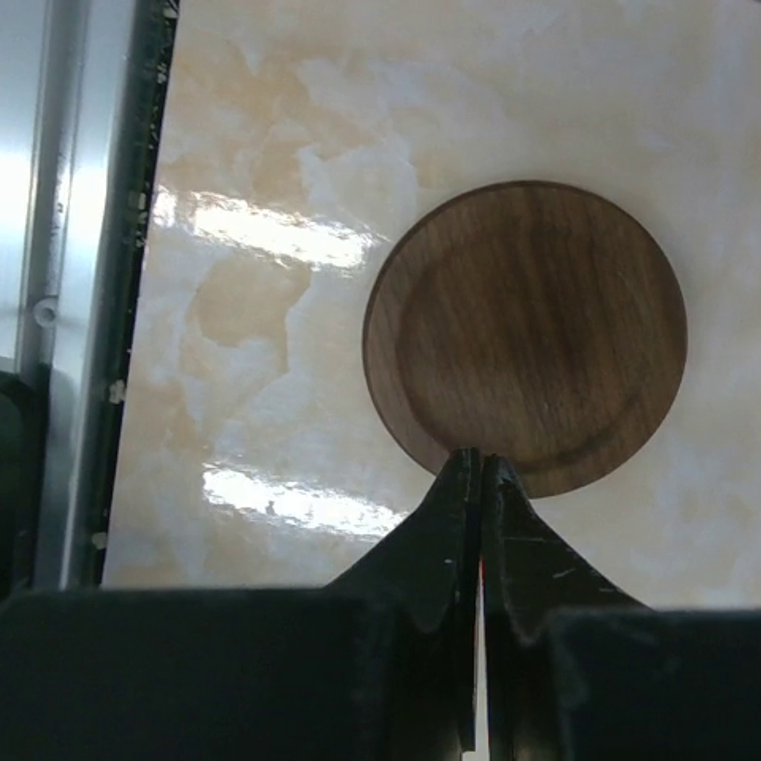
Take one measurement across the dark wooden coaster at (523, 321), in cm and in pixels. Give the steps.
True size ~ 8.9 cm
Opposite edges: (372, 297), (683, 373)
Apparent size = sqrt((683 - 372)**2 + (373 - 297)**2) = 320 px
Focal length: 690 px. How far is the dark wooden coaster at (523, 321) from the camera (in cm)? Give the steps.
Depth = focal length * true size / apparent size = 690 * 8.9 / 320 = 19.2 cm
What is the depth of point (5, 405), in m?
0.186
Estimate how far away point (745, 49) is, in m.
0.175
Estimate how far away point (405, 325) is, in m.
0.185
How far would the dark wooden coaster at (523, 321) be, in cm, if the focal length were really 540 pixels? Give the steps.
Depth = focal length * true size / apparent size = 540 * 8.9 / 320 = 15.0 cm
